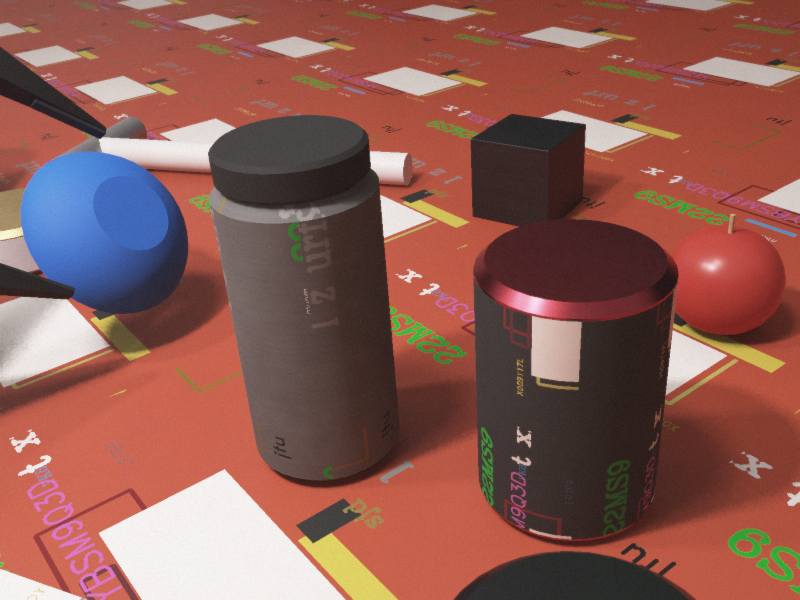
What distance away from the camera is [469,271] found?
0.54 metres

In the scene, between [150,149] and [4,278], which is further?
[150,149]

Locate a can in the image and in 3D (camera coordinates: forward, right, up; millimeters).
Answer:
[572,374], at (295, 60, -26)

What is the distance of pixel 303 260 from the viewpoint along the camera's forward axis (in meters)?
0.32

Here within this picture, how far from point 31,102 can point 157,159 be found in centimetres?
26.4

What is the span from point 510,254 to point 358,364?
0.08 m

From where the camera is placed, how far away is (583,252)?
12.44 inches

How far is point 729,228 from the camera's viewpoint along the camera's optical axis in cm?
43.9

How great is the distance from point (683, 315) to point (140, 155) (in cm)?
47.5

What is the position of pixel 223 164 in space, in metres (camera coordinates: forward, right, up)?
(0.313, -0.065, 0.050)

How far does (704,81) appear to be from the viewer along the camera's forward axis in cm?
85.1

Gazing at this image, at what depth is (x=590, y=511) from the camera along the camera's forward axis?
0.33m

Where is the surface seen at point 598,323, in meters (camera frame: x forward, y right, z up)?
(0.284, 0.066, -0.008)

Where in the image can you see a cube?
(527,170)

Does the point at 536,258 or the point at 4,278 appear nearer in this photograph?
the point at 536,258

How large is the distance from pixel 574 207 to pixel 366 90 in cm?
36.6

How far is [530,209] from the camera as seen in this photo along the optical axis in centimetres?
57.9

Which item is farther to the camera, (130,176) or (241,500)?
(130,176)

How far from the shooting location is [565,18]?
3.703 ft
